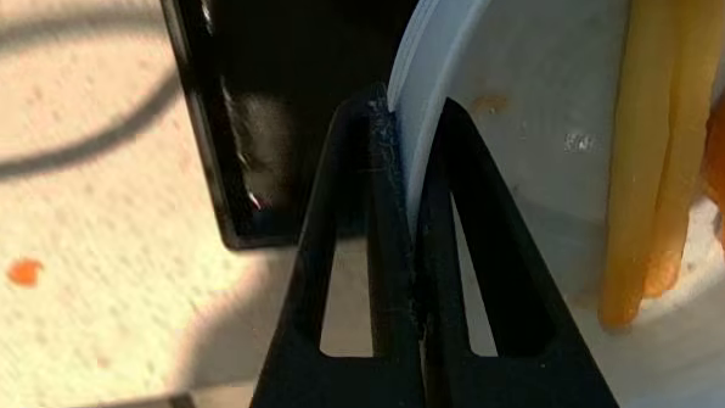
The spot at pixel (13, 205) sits 24.2 cm from the camera.
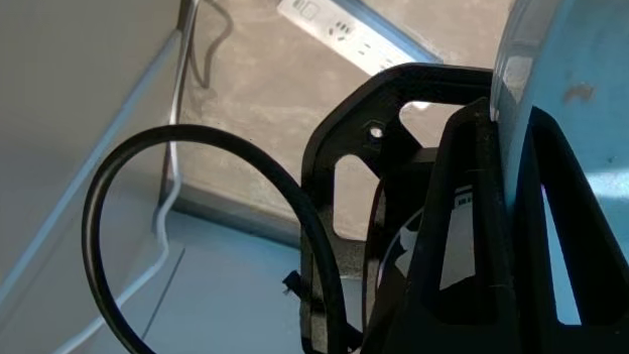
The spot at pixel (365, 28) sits 73.6 cm from the camera.
